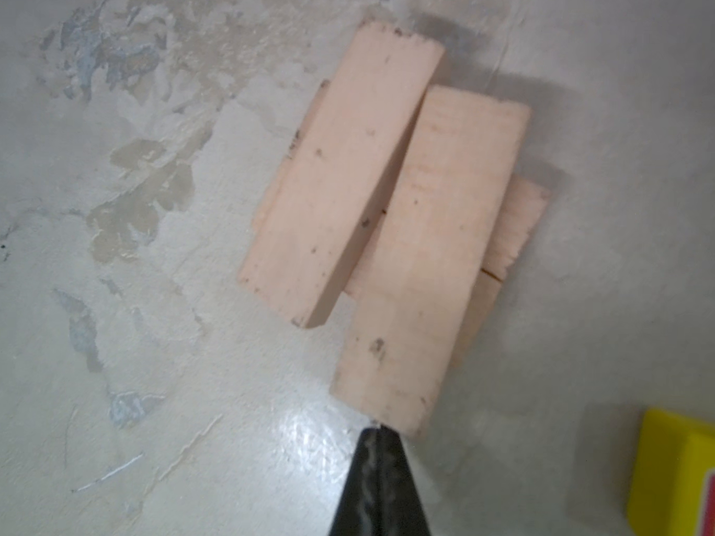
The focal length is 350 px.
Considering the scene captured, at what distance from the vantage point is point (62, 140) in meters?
0.17

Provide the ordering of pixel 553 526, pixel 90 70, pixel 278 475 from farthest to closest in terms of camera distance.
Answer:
pixel 90 70, pixel 278 475, pixel 553 526

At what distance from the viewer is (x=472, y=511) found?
0.10 meters

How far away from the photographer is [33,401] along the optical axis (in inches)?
6.56

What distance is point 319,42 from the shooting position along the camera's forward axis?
12.7cm

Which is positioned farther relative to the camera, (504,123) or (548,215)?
(548,215)

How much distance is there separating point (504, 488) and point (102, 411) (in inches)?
6.03

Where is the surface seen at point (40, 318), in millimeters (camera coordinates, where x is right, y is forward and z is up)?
(-141, 168, -21)

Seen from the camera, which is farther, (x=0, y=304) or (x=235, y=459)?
(x=0, y=304)

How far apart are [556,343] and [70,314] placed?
0.623ft

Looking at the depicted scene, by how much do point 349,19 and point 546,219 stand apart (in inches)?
3.71

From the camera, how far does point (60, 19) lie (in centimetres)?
17.6

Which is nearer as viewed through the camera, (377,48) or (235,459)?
(377,48)

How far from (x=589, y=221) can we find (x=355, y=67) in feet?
0.25

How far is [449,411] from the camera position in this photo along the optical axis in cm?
10.6

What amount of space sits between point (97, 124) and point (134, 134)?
2.4cm

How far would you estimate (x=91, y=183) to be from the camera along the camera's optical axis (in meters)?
0.16

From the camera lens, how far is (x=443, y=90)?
82mm

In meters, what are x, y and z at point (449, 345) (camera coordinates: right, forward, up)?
(0.021, 0.080, -0.016)

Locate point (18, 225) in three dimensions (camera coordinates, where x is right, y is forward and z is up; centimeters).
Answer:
(-16.0, 17.7, 1.9)

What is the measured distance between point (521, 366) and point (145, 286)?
0.14 metres

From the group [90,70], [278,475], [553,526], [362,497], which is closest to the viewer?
[362,497]

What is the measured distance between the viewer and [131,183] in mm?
154
